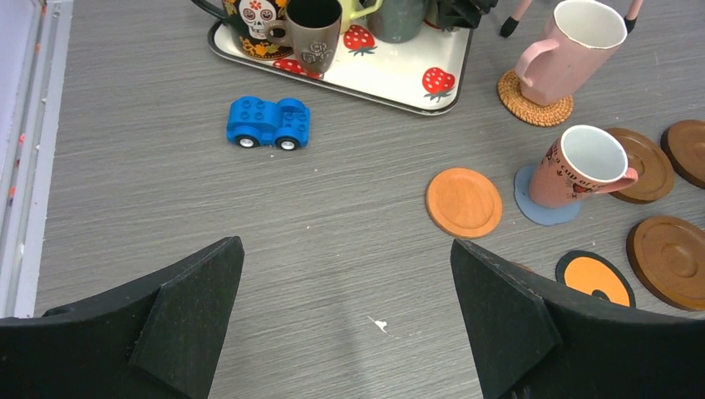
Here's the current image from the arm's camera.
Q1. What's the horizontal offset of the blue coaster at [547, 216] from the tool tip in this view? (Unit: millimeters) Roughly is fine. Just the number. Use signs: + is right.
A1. +234

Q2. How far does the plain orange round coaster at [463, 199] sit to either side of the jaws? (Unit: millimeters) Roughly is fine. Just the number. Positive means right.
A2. +133

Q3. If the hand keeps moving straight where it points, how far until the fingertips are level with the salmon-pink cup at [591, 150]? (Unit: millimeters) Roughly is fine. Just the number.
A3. 201

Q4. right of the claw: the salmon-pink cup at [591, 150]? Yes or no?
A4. yes

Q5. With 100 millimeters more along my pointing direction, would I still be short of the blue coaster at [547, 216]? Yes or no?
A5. yes

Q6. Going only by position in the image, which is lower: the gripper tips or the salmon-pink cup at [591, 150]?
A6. the gripper tips

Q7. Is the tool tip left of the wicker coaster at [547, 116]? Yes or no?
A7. yes

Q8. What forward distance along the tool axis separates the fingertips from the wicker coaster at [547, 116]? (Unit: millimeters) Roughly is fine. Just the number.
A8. 317

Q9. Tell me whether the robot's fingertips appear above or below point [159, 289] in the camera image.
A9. above

